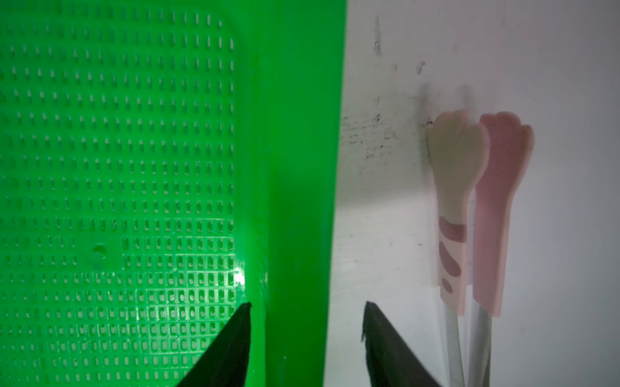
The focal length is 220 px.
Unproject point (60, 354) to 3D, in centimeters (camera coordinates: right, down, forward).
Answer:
(-17.2, 10.7, 15.0)

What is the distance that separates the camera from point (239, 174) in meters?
0.141

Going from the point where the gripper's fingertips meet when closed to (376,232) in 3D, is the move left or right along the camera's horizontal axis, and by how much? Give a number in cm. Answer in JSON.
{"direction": "right", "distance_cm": 5.0}

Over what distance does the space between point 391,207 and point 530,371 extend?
7.60 inches

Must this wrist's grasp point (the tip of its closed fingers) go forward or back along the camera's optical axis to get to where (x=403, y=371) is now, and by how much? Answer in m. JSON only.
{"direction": "back", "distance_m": 0.034}

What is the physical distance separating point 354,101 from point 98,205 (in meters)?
0.176

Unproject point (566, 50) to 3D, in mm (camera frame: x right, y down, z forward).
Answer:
(174, -89, 146)

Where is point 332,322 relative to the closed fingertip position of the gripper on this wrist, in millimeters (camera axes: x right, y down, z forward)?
(19, 45, 73)

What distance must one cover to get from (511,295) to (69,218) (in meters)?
0.324

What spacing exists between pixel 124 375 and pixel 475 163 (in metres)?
0.262

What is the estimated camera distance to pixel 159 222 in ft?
0.466

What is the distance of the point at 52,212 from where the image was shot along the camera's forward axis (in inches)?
5.38

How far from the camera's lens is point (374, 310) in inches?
3.36

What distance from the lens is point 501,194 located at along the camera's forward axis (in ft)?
0.422

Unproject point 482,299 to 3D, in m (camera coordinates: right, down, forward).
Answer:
(0.122, 0.072, 0.153)

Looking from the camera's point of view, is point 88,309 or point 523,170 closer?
point 523,170

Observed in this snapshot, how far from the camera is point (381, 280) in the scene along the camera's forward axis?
0.539 feet

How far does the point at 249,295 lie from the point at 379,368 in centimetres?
10.2

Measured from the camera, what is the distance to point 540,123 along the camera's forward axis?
15.3cm

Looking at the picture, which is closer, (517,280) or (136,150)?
(136,150)

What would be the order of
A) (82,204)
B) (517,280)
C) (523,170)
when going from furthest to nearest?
(517,280) → (82,204) → (523,170)

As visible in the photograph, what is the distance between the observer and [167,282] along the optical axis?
0.486 ft

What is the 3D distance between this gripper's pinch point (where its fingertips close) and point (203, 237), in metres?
0.089

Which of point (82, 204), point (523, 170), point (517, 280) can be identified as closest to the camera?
point (523, 170)

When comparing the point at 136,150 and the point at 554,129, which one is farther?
the point at 554,129

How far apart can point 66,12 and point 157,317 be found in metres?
0.180

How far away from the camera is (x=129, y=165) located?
136 millimetres
